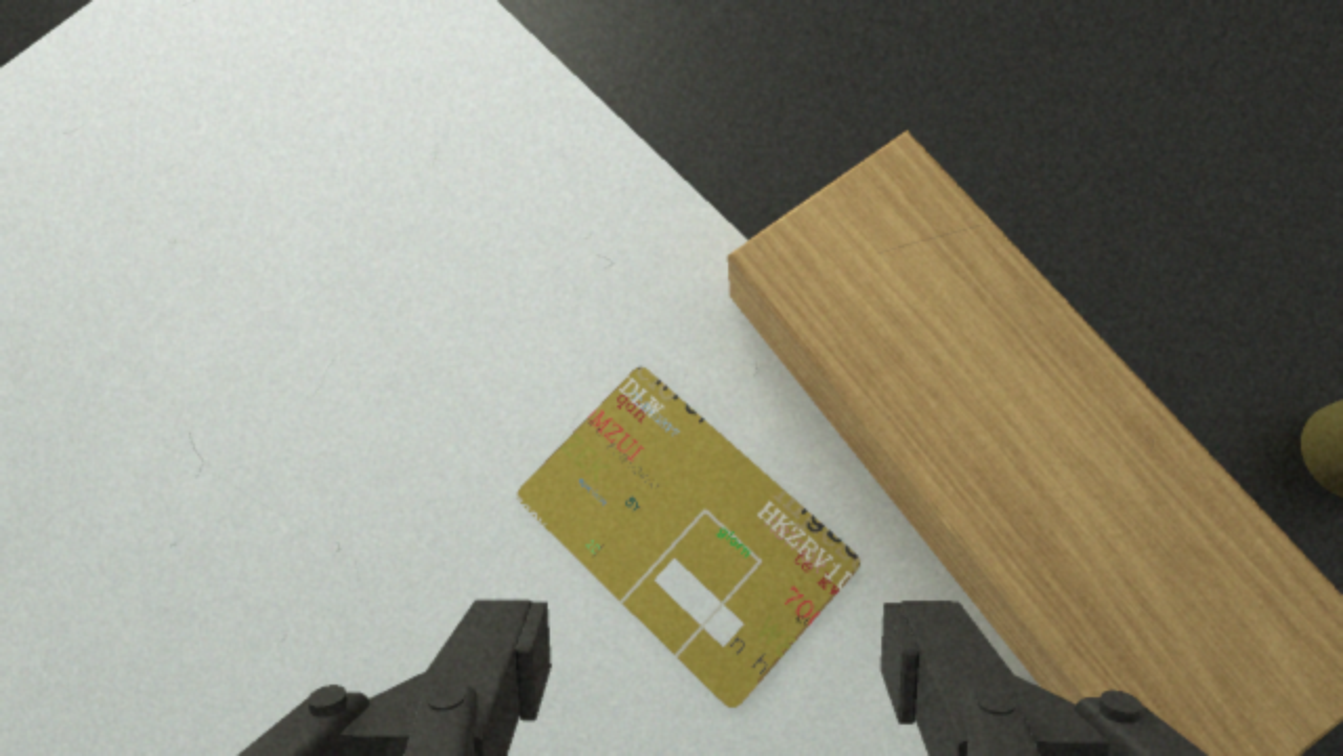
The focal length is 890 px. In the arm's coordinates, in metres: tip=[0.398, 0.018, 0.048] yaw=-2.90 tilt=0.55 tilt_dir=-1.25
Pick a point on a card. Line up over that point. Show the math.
Card: at (689, 534)
Where the gripper would land: (729, 636)
Offset right in the picture ≈ -0.011 m
Offset up in the picture ≈ 0.028 m
Picture right, in the arm's axes = (cos(yaw), sin(yaw)) = (cos(-2.90), sin(-2.90)) = (-0.971, -0.239)
Picture up, in the arm's axes = (-sin(yaw), cos(yaw)) = (0.239, -0.971)
Move = offset right × picture right + offset up × picture up = -0.011 × (-0.971, -0.239) + 0.028 × (0.239, -0.971) = (0.017, -0.025) m
Goal = tip + move = (0.398, 0.018) + (0.017, -0.025) = (0.415, -0.007) m
Length of the move = √(0.017² + (-0.025)²) = 0.030 m
Lined up already (within 0.02 m)? 0.030 ≥ 0.02, so no
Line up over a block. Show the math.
Block: at (1041, 463)
Where the gripper would land: (729, 636)
Offset right in the picture ≈ 0.077 m
Offset up in the picture ≈ 0.042 m
Picture right, in the arm's axes = (cos(yaw), sin(yaw)) = (cos(-2.90), sin(-2.90)) = (-0.971, -0.239)
Picture up, in the arm's axes = (-sin(yaw), cos(yaw)) = (0.239, -0.971)
Move = offset right × picture right + offset up × picture up = 0.077 × (-0.971, -0.239) + 0.042 × (0.239, -0.971) = (-0.065, -0.059) m
Goal = tip + move = (0.398, 0.018) + (-0.065, -0.059) = (0.333, -0.041) m
Length of the move = √((-0.065)² + (-0.059)²) = 0.088 m
Lined up already (within 0.02 m)? 0.088 ≥ 0.02, so no
